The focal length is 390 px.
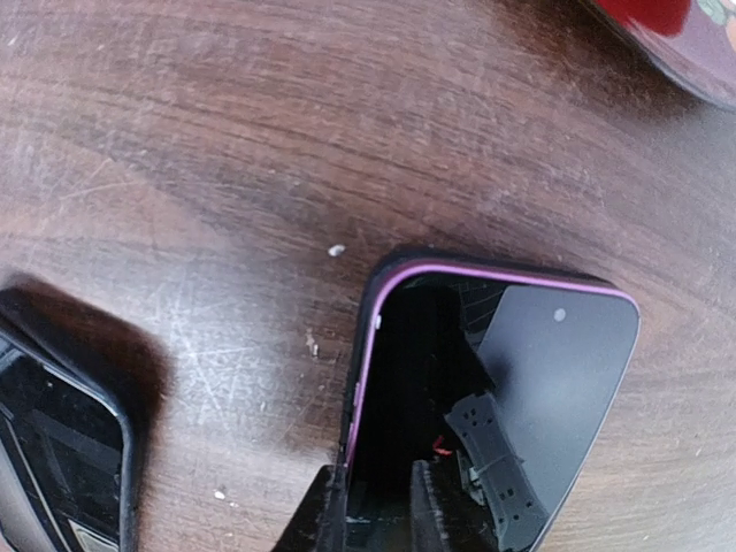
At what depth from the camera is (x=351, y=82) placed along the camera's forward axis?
0.09m

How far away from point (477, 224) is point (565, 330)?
0.04m

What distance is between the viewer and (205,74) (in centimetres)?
8.4

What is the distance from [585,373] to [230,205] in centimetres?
10.4

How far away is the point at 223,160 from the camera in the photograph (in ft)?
0.29

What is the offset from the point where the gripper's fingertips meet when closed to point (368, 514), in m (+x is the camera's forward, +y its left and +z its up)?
(0.004, 0.003, -0.014)

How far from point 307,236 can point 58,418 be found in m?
0.09

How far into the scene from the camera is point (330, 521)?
0.07m

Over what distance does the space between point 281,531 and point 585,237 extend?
13.7cm

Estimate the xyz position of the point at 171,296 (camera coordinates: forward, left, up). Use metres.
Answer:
(0.094, 0.054, -0.006)

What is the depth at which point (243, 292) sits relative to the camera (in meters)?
0.10

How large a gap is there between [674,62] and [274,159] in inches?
4.57

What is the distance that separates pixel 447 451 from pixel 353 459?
0.081 feet

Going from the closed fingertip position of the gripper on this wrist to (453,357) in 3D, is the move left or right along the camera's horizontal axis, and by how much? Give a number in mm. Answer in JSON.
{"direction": "right", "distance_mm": 17}

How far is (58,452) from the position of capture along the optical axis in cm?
8.5

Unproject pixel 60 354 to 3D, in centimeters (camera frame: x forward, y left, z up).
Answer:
(8.0, 8.4, -2.2)

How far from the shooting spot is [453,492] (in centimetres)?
7.5

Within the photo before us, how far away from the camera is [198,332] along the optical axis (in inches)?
3.81

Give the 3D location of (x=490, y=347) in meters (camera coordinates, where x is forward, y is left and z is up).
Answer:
(0.090, -0.028, -0.018)

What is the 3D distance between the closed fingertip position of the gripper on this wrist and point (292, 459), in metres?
0.03

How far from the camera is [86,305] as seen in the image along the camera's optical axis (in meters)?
0.09

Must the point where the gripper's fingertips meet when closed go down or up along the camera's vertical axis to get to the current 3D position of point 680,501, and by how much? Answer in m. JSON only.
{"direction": "down", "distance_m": 0.064}
